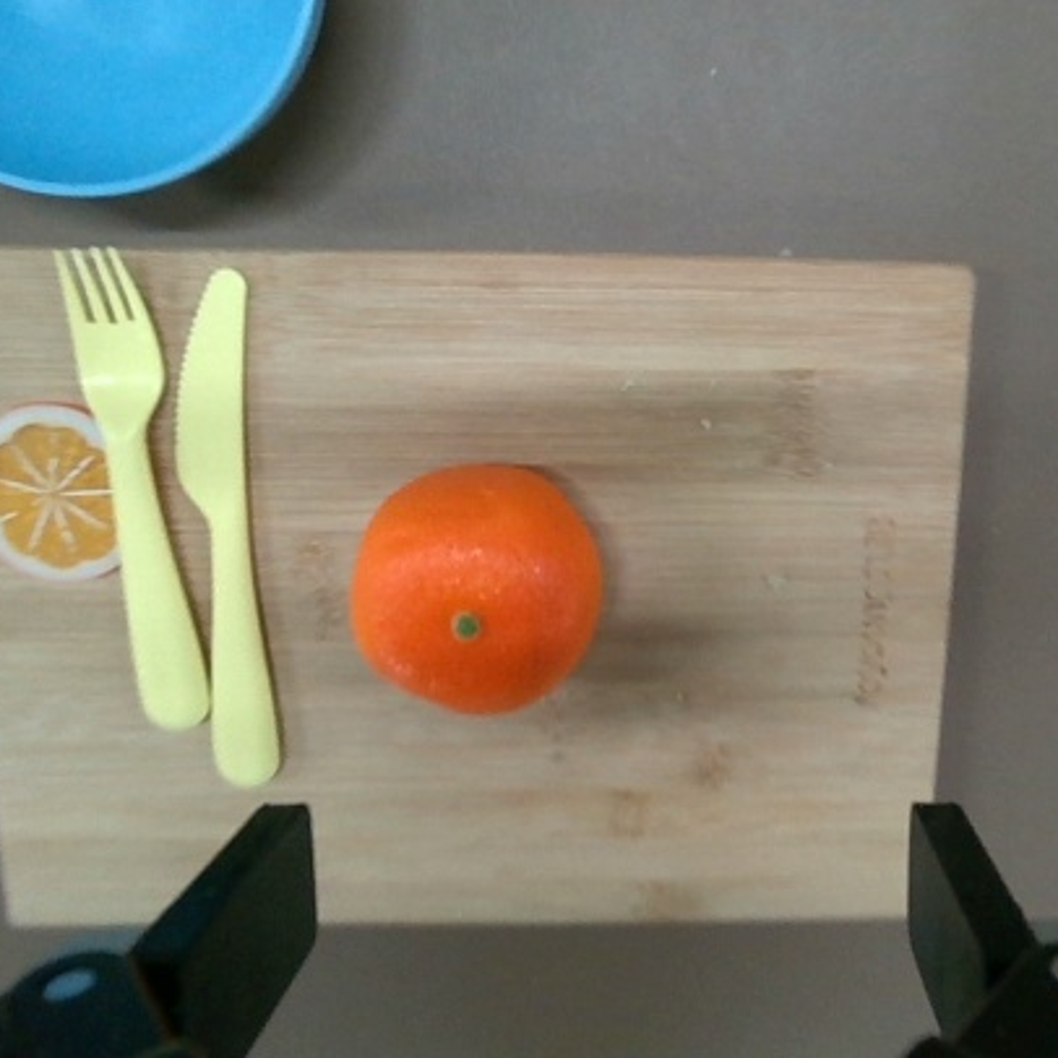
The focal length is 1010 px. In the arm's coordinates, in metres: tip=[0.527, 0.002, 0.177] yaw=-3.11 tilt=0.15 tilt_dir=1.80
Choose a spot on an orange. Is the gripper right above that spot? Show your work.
Orange: pixel (478, 587)
Going straight down, the gripper lands at: (630, 507)
Error right in the picture: about -0.041 m
Error up in the picture: about -0.004 m
Picture right, in the arm's axes = (cos(yaw), sin(yaw)) = (cos(-3.11), sin(-3.11)) = (-1.000, -0.032)
Picture up, in the arm's axes = (-sin(yaw), cos(yaw)) = (0.032, -1.000)
Move = error right * picture right + error up * picture up = -0.041 * (-1.000, -0.032) + (-0.004) * (0.032, -1.000) = (0.041, 0.005) m
Goal = tip + move = (0.527, 0.002) + (0.041, 0.005) = (0.568, 0.007) m
Distance to move = sqrt(0.041^2 + 0.005^2) = 0.041 m
Lined up (within 0.02 m)? 0.041 >= 0.02, so no
